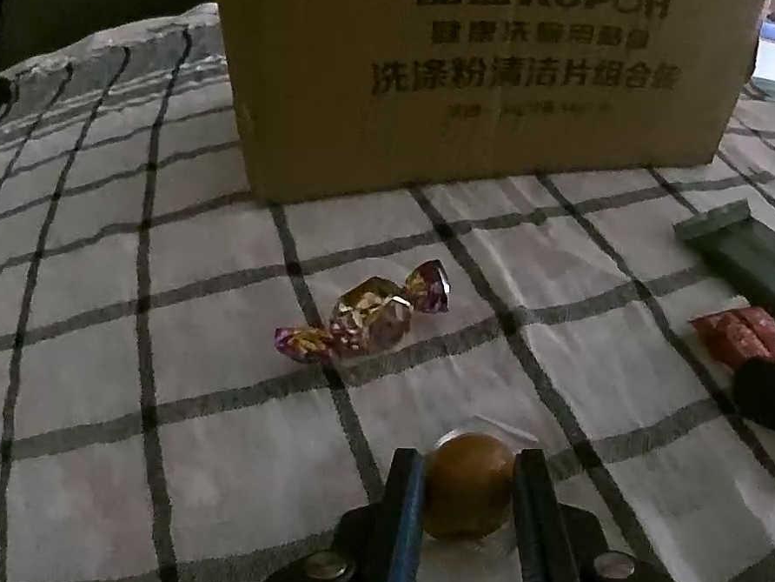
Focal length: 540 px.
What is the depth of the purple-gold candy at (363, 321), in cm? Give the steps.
Actual size: about 5.1 cm
Edge pixels: (295, 359), (445, 277)
Apparent size = sqrt((445 - 295)^2 + (359 - 277)^2) = 171 px
Distance from the camera = focal length * actual size / apparent size = 540 * 5.1 / 171 = 16.1 cm
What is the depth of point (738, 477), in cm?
13.9
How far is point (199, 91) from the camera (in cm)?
29.0
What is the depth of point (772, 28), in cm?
177.3
